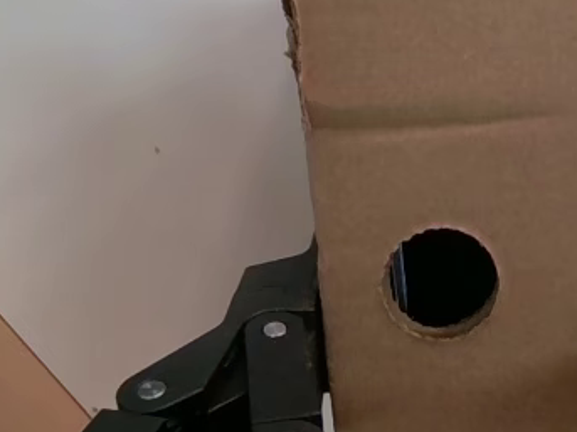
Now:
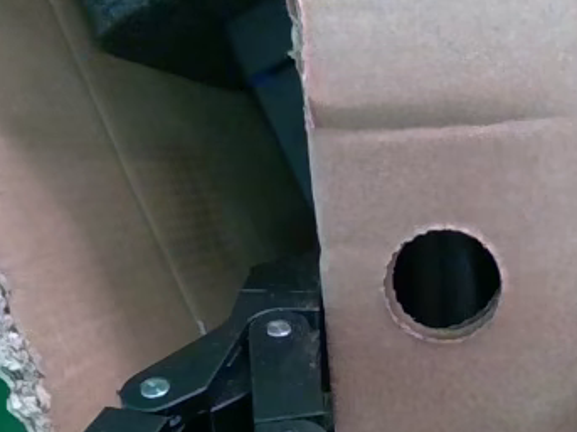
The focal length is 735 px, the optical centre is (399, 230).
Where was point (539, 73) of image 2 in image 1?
moved
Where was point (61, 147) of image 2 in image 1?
out of view
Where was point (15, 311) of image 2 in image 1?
out of view
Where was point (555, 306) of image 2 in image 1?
moved
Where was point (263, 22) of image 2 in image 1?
out of view
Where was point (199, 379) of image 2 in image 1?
on the gripper
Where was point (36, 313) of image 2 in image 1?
out of view
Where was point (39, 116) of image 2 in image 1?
out of view
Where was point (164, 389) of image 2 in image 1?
on the gripper
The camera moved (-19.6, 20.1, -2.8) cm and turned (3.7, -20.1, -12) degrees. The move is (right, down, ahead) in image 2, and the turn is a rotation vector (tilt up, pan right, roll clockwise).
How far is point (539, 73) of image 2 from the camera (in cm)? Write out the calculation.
In image 1: it moved, so can't triangulate
Estimated depth ≈ 12.3 cm
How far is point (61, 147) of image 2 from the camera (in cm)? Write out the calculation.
In image 1: out of view, so can't triangulate
Estimated depth ≈ 36.5 cm
